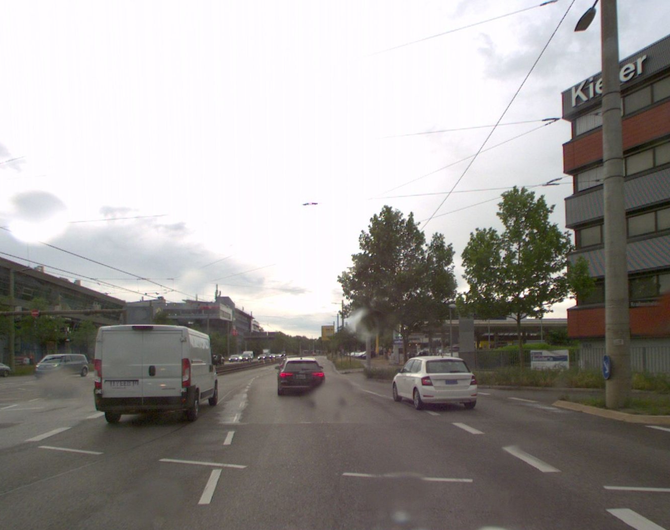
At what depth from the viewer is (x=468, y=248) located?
22104 millimetres

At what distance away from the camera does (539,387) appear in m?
18.9

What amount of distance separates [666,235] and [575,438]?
27.1m

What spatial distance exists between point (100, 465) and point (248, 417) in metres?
4.95

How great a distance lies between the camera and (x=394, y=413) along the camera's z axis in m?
11.9

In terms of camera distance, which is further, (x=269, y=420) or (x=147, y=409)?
(x=269, y=420)

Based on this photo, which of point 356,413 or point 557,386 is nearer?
point 356,413

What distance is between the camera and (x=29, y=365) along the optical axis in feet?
216

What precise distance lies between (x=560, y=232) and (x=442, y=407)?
452 inches

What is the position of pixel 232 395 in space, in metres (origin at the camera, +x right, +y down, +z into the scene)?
(-3.83, 4.82, 18.04)

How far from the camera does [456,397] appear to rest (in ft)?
39.4

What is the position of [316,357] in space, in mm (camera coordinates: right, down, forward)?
(-645, 3247, 17146)

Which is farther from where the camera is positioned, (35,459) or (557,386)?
(557,386)

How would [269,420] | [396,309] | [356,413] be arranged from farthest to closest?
[396,309] → [356,413] → [269,420]

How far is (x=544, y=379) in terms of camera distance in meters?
19.2

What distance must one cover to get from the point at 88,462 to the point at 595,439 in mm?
8199

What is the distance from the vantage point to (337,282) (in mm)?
32131

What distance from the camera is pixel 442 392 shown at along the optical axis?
39.5ft

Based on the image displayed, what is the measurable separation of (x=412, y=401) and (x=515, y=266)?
316 inches

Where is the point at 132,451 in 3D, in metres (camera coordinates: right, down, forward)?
(-3.37, 3.06, 7.94)

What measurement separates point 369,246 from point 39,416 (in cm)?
2226

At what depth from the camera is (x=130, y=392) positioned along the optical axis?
32.4 ft

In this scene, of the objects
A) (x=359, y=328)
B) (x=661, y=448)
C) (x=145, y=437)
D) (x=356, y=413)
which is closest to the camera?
(x=661, y=448)
